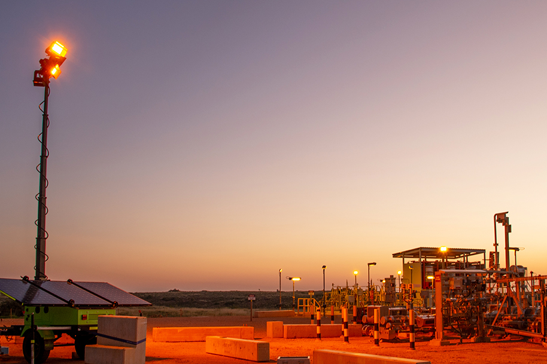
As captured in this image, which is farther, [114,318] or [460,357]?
[460,357]

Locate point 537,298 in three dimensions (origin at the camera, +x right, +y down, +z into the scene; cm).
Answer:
(1281, 566, 2763)

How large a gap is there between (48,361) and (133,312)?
54420 millimetres

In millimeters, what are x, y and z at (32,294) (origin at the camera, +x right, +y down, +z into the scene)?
(-6075, 2853, 14873)

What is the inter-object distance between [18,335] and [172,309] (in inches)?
2306

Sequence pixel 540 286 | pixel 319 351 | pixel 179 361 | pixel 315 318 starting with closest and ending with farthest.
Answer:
pixel 319 351, pixel 179 361, pixel 540 286, pixel 315 318

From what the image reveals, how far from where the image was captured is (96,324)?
15.6 m

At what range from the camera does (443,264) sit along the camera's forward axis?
33632 mm

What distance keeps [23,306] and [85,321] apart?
1.57 meters

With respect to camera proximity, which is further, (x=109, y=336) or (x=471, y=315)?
(x=471, y=315)

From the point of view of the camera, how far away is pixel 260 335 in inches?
1034

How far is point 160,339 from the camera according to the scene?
23095 mm

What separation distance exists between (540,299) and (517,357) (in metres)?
8.02

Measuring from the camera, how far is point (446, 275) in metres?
22.5

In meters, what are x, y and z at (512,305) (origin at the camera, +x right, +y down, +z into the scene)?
(10.98, 5.66, 26.21)

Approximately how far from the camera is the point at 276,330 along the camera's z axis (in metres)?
24.6

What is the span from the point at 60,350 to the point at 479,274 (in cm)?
1568

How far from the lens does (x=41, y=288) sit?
51.4 ft

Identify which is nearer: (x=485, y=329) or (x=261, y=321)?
(x=485, y=329)

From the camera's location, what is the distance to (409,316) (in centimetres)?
1858

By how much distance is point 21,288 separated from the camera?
15.4 m

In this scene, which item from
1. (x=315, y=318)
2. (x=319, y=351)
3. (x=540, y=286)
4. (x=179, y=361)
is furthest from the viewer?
(x=315, y=318)

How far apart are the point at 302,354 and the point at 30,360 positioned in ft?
25.3
